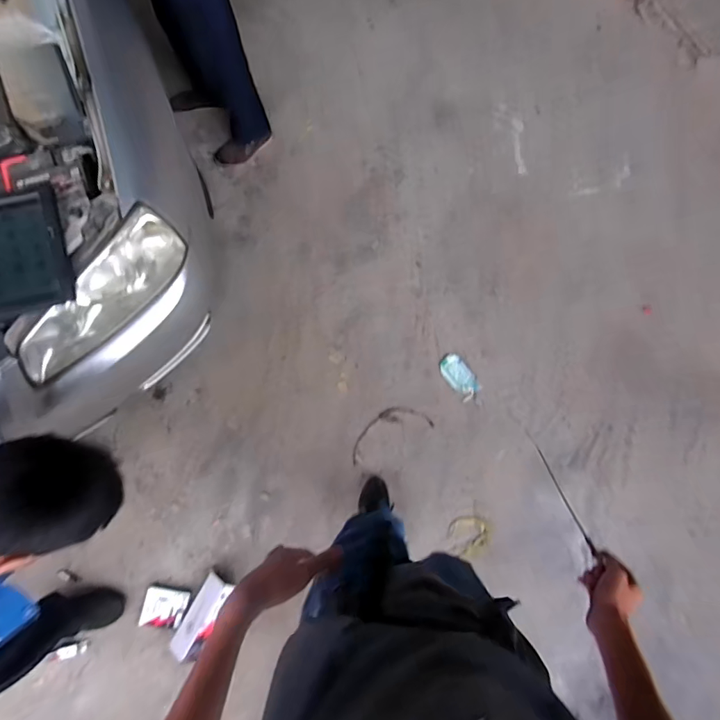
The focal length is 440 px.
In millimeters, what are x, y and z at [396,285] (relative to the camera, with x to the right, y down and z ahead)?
(137, -280, 1651)

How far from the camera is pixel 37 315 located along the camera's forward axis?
93.6 centimetres

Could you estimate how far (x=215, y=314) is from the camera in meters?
1.62

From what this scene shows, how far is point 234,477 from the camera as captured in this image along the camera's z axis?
1.48 metres

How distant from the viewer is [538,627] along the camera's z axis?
4.445 feet

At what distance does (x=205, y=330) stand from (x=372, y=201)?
3.175ft

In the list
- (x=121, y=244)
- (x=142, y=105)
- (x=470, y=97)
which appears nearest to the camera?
(x=121, y=244)

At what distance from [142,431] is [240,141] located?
1166 millimetres

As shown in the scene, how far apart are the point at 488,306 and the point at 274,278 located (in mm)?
823

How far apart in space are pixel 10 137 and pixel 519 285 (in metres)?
1.58

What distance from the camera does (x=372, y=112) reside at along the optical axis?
1864 mm

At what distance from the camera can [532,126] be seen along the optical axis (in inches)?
80.94

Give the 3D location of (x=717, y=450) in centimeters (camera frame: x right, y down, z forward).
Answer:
(132.4, 33.6, 163.3)

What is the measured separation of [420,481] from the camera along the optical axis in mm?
1508

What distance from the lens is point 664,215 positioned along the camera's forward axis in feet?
5.66

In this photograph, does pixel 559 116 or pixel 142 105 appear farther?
pixel 559 116

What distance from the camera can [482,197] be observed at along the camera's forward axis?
1.87m

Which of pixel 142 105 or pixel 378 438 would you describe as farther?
pixel 378 438

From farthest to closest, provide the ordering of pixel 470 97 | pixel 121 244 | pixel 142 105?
pixel 470 97
pixel 142 105
pixel 121 244

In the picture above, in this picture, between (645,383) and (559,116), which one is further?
(559,116)

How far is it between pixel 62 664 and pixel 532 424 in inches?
64.39

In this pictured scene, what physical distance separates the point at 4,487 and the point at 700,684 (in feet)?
6.42

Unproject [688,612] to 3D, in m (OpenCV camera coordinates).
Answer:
(1.080, 0.831, 1.450)
